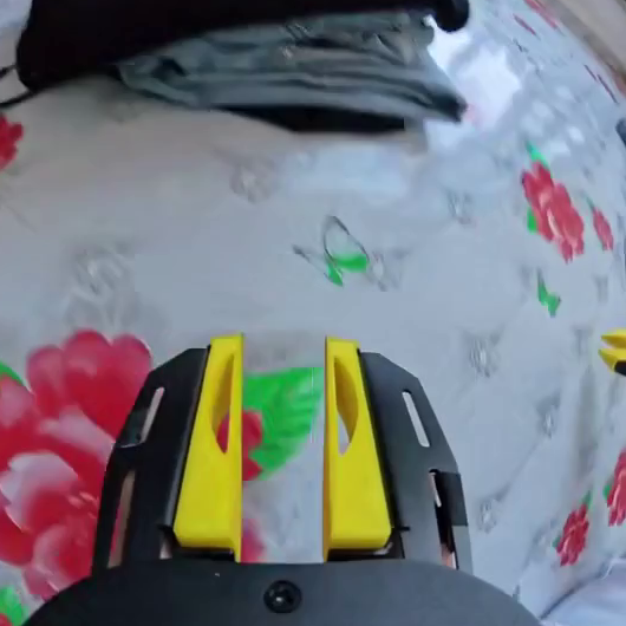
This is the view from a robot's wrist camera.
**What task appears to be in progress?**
The gripper appears to be handling or approaching folded clothing.

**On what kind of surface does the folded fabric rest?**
On a white covering with a floral pattern.

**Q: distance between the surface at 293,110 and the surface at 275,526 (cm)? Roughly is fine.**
The distance of the surface at 293,110 from the surface at 275,526 is about 28 cm.

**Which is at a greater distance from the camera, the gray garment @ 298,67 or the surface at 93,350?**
Of the gray garment @ 298,67 and the surface at 93,350, the camera is farther from the gray garment @ 298,67.

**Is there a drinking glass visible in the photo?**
No, there is not.

